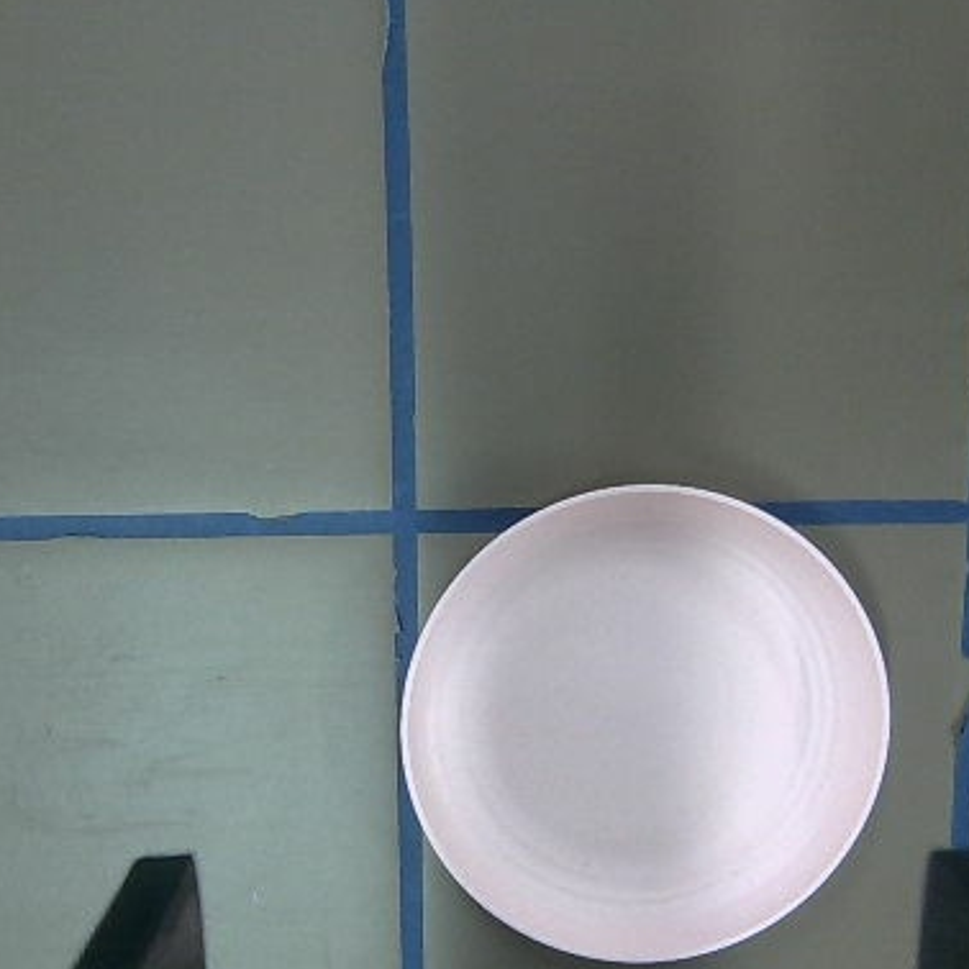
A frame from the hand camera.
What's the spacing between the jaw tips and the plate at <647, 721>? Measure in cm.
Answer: 35.4
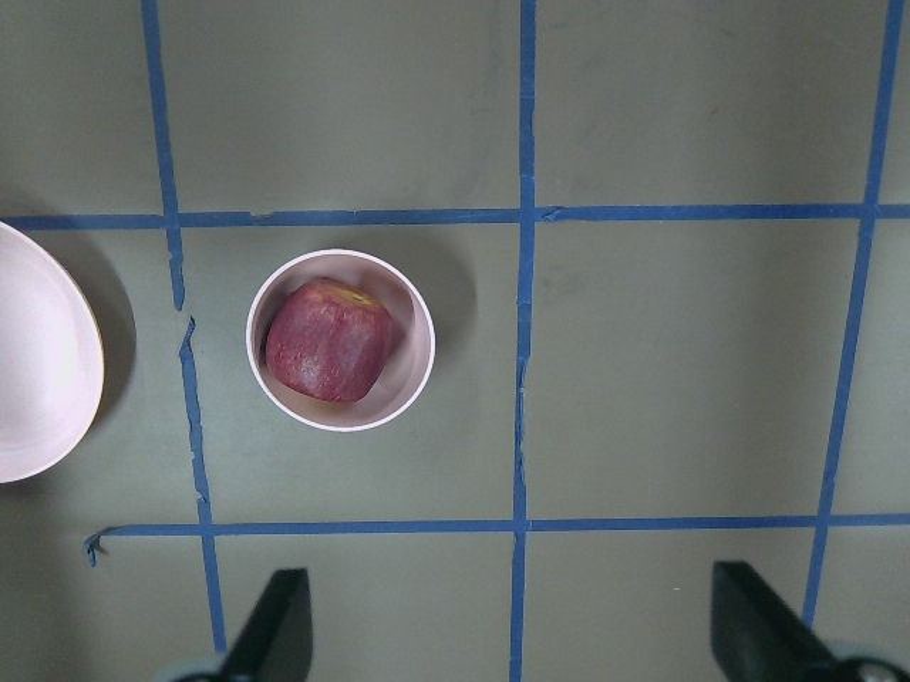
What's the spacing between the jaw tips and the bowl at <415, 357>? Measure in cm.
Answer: 30.1
